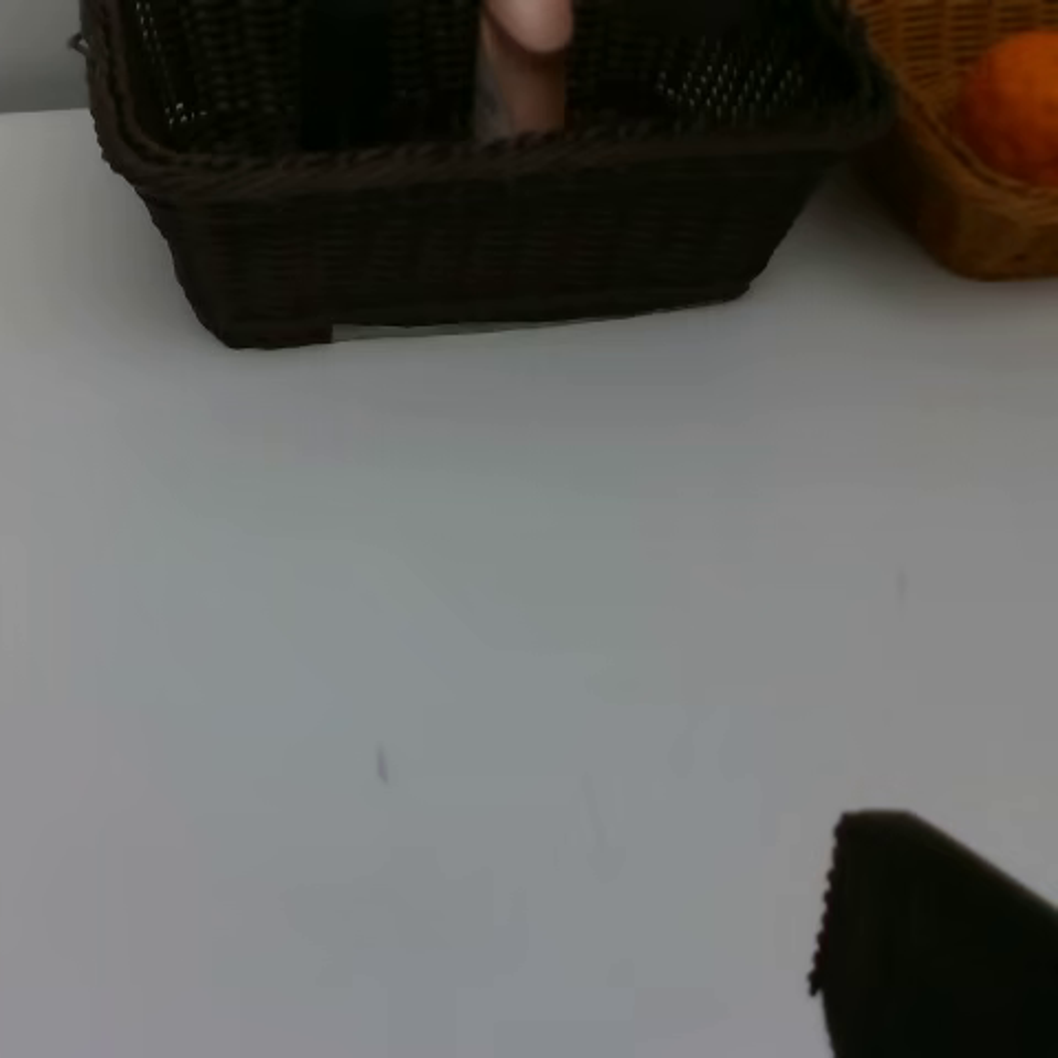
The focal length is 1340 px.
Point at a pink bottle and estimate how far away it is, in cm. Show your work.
Pixel: (525, 87)
Endpoints: (481, 67), (564, 72)
Span in pixels = sqrt((564 - 481)^2 + (72 - 67)^2) = 83 px
Actual span ≈ 3.5 cm
Depth = focal length * actual span / span in pixels = 1340 * 3.5 / 83 = 56.5 cm
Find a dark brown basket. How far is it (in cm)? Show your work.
Pixel: (697, 144)
Endpoints: (120, 174), (823, 174)
Span in pixels = 823 - 120 = 703 px
Actual span ≈ 26.0 cm
Depth = focal length * actual span / span in pixels = 1340 * 26.0 / 703 = 49.6 cm
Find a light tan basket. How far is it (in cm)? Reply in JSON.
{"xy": [986, 225], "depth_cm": 55.2}
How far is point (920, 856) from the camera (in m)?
0.10
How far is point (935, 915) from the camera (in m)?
0.10
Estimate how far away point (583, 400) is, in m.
0.53
